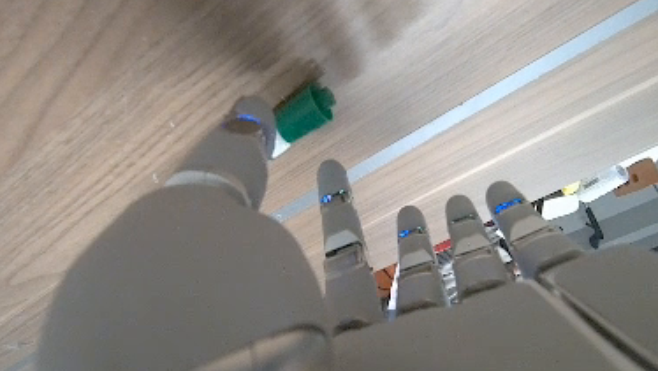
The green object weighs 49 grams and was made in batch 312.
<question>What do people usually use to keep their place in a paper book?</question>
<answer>A bookmark</answer>
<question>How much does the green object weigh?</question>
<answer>The green object weighs 49 grams.</answer>
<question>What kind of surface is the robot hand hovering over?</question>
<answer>It is over a light brown surface with a wood-grain look.</answer>
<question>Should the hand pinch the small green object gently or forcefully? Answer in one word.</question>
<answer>Gently</answer>
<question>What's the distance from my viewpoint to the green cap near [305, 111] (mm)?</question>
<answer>178</answer>
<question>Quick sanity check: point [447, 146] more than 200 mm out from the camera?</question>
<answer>yes</answer>
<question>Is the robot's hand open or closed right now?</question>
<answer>The hand is open, with its fingers extended.</answer>
